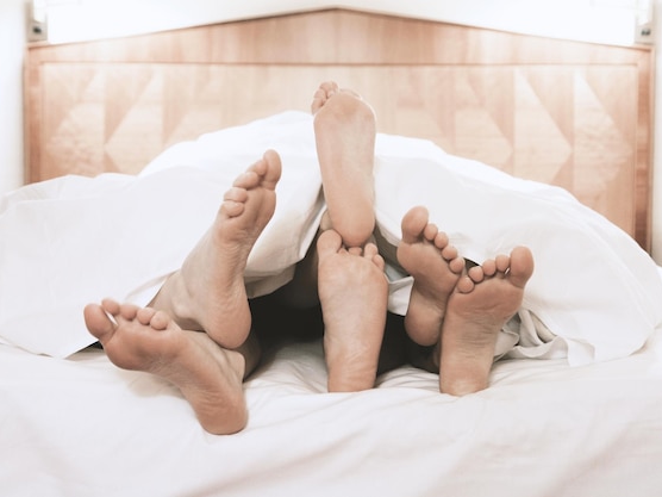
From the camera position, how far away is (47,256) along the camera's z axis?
934 mm

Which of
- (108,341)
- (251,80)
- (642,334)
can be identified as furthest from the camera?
(251,80)

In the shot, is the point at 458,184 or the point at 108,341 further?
the point at 458,184

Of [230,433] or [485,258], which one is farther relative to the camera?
[485,258]

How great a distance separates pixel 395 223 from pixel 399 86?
1.49m

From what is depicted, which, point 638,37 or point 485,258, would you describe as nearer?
point 485,258

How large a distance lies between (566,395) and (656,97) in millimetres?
2019

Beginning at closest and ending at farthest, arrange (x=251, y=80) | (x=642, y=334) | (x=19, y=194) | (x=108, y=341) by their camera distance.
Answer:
(x=108, y=341), (x=642, y=334), (x=19, y=194), (x=251, y=80)

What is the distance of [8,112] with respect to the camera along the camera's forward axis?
2342 mm

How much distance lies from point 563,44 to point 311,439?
6.71ft

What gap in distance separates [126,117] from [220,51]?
0.40 meters

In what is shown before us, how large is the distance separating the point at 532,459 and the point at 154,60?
6.57 ft

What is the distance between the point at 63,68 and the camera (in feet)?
7.49

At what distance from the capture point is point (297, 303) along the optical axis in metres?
1.00

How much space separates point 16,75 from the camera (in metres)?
2.34

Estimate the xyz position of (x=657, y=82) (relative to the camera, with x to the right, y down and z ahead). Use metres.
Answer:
(1.19, -0.60, 2.36)

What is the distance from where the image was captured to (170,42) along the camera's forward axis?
2.28 metres

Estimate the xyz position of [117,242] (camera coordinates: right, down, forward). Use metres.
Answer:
(-0.31, -0.01, 0.93)

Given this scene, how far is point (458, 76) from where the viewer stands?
90.1 inches

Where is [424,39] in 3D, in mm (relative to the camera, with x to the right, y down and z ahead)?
(329, -735, 2286)

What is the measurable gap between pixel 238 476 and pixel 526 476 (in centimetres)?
30

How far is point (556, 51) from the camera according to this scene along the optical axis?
2.29 metres

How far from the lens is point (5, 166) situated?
2.35 metres
